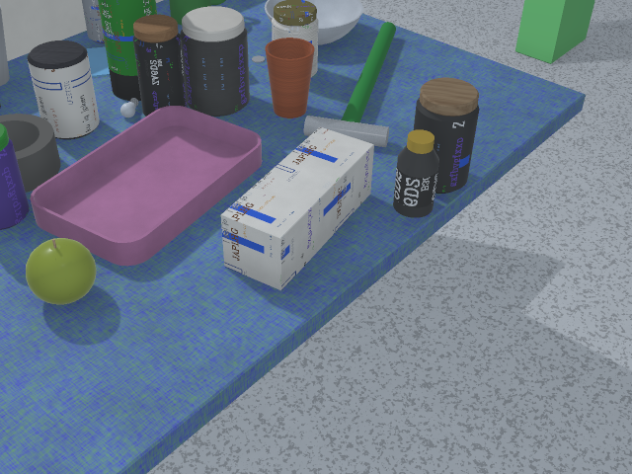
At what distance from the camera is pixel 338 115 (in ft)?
3.707

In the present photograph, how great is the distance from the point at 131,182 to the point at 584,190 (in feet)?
4.597

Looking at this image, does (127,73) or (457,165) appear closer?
(457,165)

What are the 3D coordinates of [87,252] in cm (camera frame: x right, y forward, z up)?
(-23.1, 81.7, -1.5)

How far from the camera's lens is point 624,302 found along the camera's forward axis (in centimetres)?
173.9

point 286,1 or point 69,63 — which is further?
point 286,1

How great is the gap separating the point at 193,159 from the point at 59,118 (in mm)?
182

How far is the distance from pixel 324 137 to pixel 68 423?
16.99 inches

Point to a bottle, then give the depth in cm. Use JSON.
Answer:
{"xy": [416, 176], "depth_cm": 91.4}

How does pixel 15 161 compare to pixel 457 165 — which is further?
pixel 457 165

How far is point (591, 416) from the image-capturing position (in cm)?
150.1

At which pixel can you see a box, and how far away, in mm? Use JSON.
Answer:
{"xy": [296, 207], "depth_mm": 843}

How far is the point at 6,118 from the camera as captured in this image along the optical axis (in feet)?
3.331

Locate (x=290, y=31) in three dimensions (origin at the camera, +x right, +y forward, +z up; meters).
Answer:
(-0.036, 1.144, 0.291)

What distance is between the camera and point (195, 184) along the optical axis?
0.991 m

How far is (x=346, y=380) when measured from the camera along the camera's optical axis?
155.7 cm

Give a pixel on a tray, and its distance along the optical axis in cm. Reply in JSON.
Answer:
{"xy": [147, 184], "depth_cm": 98.9}

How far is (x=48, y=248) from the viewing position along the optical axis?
0.801 metres

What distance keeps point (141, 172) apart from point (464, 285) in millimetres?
955

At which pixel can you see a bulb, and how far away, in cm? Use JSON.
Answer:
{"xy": [129, 108], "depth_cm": 110.1}

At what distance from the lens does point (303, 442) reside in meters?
1.444
